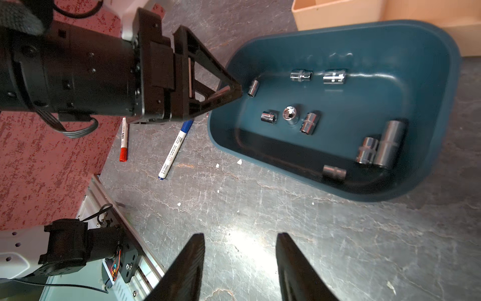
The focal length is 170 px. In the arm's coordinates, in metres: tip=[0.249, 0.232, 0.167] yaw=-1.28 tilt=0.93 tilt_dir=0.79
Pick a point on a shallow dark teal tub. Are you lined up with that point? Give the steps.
Shallow dark teal tub: pixel (399, 59)
Spot straight below the gripper: (303, 224)
Gap right in the picture ≈ 0.125 m
Gap up in the picture ≈ 0.160 m
Picture right, in the arm's axes = (cos(yaw), sin(yaw)) = (cos(-1.28), sin(-1.28)) = (0.287, -0.958)
Picture up, in the arm's axes = (-sin(yaw), cos(yaw)) = (0.958, 0.287)
Move = gap right × picture right + gap up × picture up = 0.125 × (0.287, -0.958) + 0.160 × (0.958, 0.287) = (0.189, -0.074) m
Goal = tip + move = (0.249, 0.232) + (0.189, -0.074) = (0.438, 0.158) m
Length of the move = √(0.189² + (-0.074)²) = 0.203 m
Lined up (within 0.02 m)? 0.203 ≥ 0.02, so no
